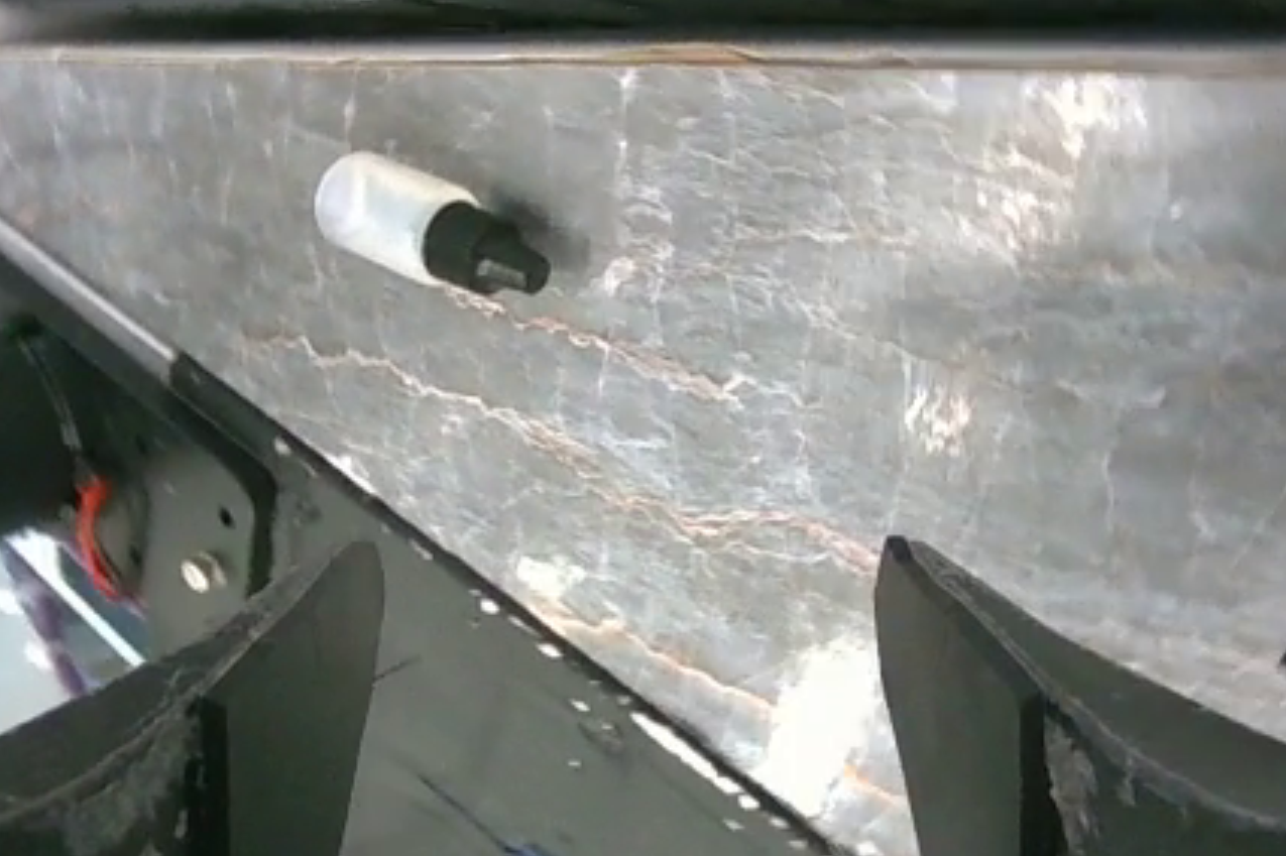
estimated width of the black cap at x=479, y=252 (meters) ... 0.015
the black cap at x=479, y=252 end-to-end length (meters) ... 0.026
